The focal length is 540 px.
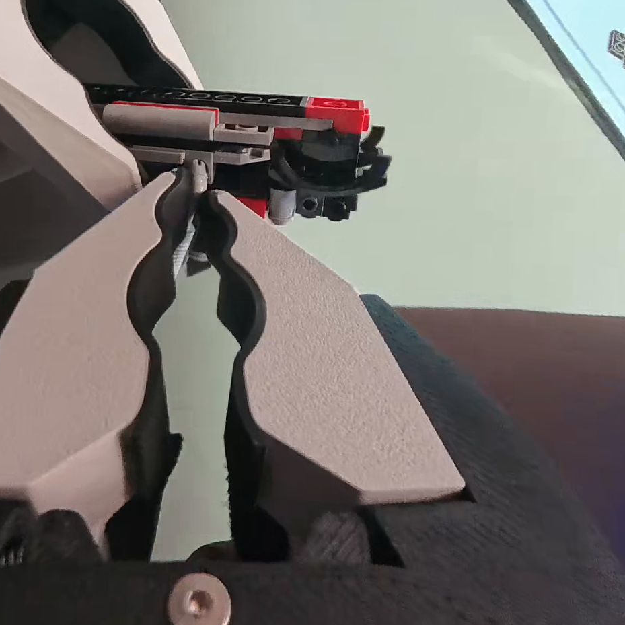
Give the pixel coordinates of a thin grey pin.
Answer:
(196, 174)

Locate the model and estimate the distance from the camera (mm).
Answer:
[239,132], 144 mm

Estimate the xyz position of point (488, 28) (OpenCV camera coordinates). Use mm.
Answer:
(68, -116, 223)

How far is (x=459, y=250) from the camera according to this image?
0.22 meters

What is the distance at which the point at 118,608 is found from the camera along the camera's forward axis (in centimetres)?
5.2

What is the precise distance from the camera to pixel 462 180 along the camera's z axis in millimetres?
223

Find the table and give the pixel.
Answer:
[323, 9]

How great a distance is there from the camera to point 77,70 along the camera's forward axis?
175mm

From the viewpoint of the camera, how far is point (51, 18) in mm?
165

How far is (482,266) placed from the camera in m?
0.22

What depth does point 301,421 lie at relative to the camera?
7.7 cm

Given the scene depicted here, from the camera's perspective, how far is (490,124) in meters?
0.22

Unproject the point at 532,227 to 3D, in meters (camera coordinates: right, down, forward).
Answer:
(0.079, -0.036, 0.224)

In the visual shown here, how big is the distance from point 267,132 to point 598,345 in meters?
0.15
